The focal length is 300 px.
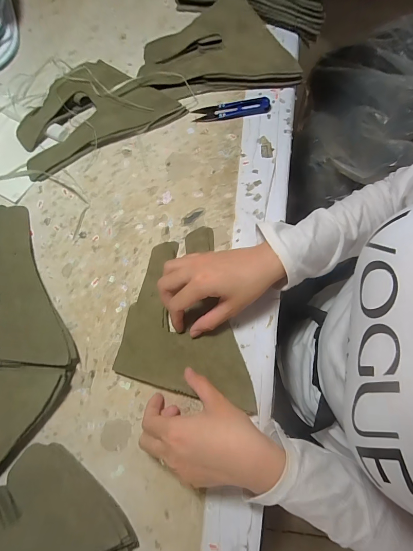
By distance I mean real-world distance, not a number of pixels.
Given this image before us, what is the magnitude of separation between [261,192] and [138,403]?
0.948 ft

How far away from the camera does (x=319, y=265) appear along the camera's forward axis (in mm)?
334

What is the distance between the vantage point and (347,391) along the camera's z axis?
23.3 centimetres

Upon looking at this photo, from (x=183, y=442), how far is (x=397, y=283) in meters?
0.211

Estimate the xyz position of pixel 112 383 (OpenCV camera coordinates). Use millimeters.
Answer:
(-102, 121, 337)

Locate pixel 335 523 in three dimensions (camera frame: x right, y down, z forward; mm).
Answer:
(111, 213, 239)

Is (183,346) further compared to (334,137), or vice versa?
(334,137)

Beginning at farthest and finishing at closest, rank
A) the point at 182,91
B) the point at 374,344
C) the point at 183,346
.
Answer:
the point at 182,91, the point at 183,346, the point at 374,344

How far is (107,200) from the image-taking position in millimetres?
406

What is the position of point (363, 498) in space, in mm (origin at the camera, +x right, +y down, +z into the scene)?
(142, 201, 251)

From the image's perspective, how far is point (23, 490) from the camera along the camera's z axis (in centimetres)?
29.8

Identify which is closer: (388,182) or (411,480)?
(411,480)

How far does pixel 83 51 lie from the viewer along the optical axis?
475 mm

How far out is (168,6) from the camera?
1.606 feet

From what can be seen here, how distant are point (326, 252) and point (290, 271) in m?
0.060

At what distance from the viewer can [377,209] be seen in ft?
1.139

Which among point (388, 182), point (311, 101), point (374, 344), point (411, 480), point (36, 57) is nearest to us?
point (411, 480)

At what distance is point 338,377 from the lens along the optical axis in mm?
302

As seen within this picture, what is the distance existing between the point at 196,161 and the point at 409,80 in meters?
0.395

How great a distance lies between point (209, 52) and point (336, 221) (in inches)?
11.95

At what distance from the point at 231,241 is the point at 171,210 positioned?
88 millimetres

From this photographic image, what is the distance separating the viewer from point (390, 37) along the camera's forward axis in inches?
23.50
